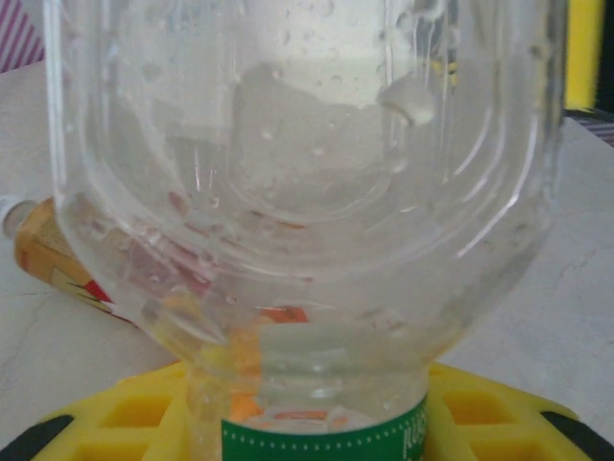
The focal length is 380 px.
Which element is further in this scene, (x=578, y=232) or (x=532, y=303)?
(x=578, y=232)

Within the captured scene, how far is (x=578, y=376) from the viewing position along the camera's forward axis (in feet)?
1.000

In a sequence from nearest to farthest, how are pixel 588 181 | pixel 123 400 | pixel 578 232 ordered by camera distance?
pixel 123 400
pixel 578 232
pixel 588 181

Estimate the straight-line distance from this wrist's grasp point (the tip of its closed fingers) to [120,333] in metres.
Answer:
0.236

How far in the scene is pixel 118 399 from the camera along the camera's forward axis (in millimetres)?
68

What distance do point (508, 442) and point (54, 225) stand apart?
0.277m

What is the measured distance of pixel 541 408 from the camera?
64 millimetres

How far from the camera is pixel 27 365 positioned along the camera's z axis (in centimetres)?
26.3

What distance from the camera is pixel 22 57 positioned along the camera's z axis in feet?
1.325

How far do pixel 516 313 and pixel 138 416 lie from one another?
0.338 m

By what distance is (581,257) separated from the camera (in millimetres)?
364

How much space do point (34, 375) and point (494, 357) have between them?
34.7cm

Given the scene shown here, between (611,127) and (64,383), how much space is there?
64.3 cm

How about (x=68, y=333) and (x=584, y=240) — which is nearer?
(x=68, y=333)

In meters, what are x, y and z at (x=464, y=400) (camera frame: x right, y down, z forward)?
(0.031, 0.032, 0.070)

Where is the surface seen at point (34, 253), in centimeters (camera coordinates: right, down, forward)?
(-17.7, 1.4, 24.6)

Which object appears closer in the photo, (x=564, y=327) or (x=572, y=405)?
(x=572, y=405)

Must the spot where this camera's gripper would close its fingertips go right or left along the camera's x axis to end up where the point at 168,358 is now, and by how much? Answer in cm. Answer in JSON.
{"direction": "left", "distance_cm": 9.9}

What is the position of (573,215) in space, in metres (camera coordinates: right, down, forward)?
(0.284, -0.017, 0.390)

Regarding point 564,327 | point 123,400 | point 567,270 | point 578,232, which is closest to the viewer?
point 123,400

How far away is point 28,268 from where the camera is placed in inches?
9.99

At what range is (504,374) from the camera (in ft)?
0.980

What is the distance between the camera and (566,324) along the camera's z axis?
12.88 inches

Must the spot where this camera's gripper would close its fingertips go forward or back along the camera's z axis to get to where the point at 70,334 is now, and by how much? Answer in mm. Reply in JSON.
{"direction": "forward", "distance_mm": 183}

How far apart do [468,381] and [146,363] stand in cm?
25.7

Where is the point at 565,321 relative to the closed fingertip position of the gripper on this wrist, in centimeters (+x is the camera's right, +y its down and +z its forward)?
(23.2, 4.4, 23.5)
